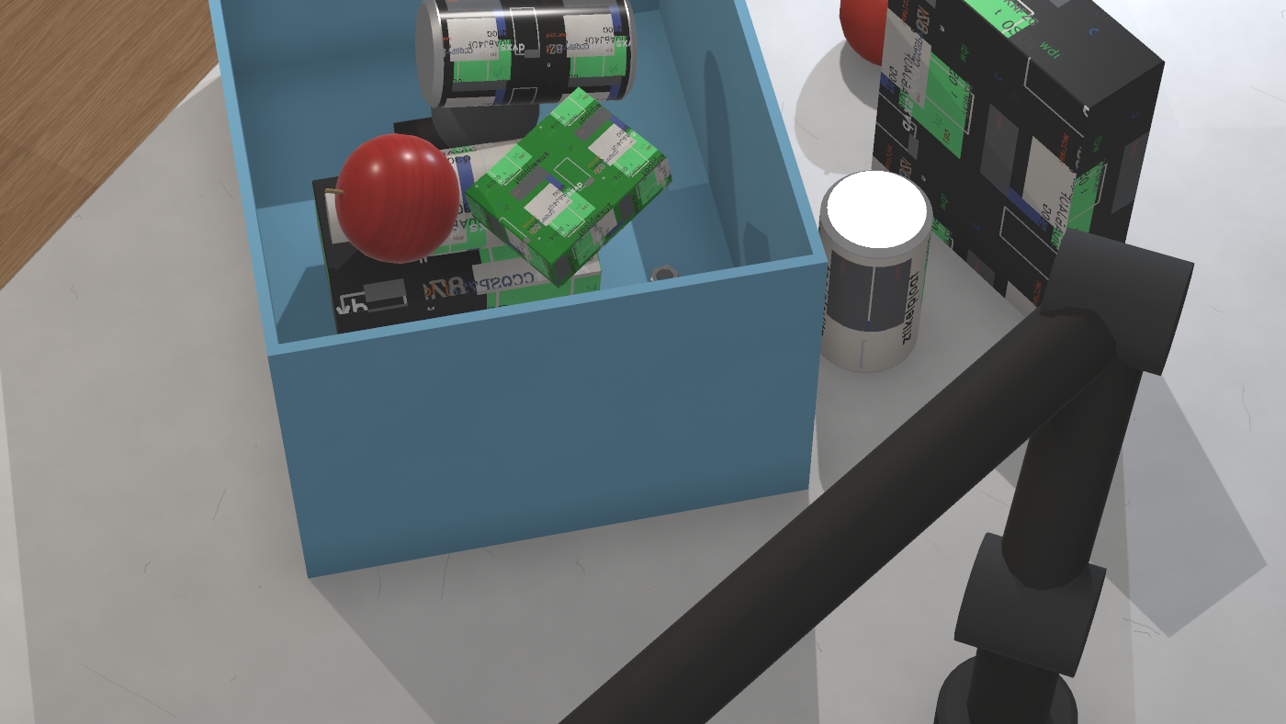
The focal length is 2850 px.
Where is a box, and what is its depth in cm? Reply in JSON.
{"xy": [569, 186], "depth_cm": 161.8}
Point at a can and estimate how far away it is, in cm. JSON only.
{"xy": [524, 50], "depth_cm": 165.9}
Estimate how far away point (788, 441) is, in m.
1.65
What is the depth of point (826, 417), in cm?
172.4
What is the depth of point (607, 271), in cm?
178.6
